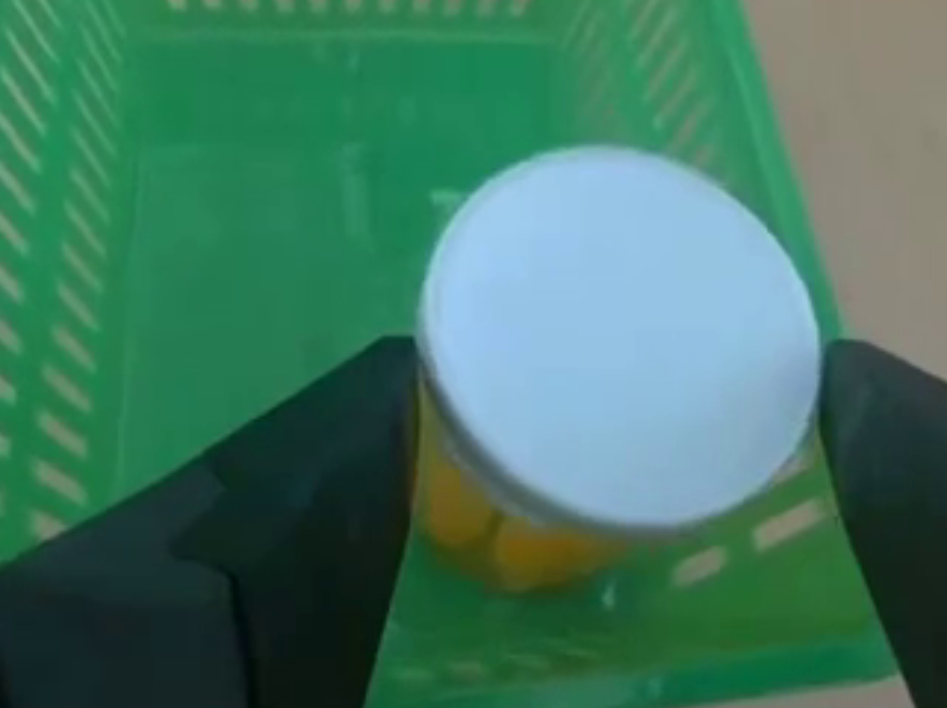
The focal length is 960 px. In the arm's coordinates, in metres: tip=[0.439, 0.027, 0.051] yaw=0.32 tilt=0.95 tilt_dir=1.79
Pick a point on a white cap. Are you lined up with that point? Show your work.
White cap: at (618, 331)
Spot straight below the gripper: (620, 404)
Error right in the image ≈ -0.002 m
Error up in the image ≈ 0.006 m
Image right, in the arm's axes = (cos(yaw), sin(yaw)) = (cos(0.32), sin(0.32)) = (0.949, 0.315)
Image up, in the arm's axes = (-sin(yaw), cos(yaw)) = (-0.315, 0.949)
Move = error right × image right + error up × image up = -0.002 × (0.949, 0.315) + 0.006 × (-0.315, 0.949) = (-0.004, 0.005) m
New position = tip + move = (0.439, 0.027) + (-0.004, 0.005) = (0.435, 0.032) m
Length of the move = √((-0.004)² + 0.005²) = 0.006 m
Lined up (within 0.02 m)? 0.006 < 0.02, so yes
